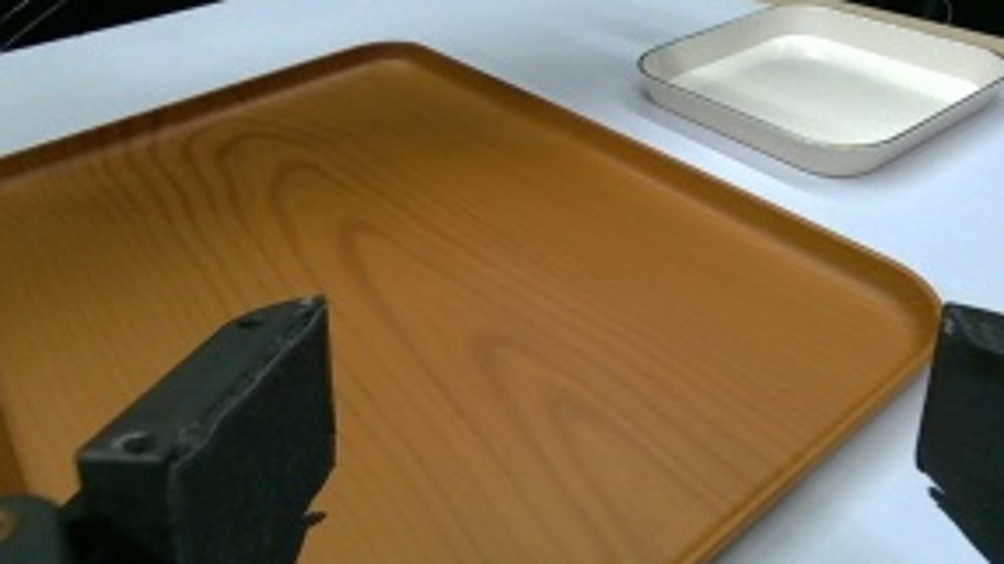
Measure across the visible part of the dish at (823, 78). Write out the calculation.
True span ≈ 15.6 cm
Edges: (655, 49), (954, 123)
Span in pixels = √((954 − 655)² + (123 − 49)²) = 308 px
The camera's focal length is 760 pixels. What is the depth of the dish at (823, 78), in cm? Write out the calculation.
Distance = focal length × true span ÷ span in pixels = 760 × 15.6 ÷ 308 = 38.5 cm
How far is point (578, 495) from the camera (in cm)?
21.2
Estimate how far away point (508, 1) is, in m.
0.549
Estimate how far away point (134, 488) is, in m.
0.064
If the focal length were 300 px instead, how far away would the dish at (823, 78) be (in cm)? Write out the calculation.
Distance = focal length × true span ÷ span in pixels = 300 × 15.6 ÷ 308 = 15.2 cm
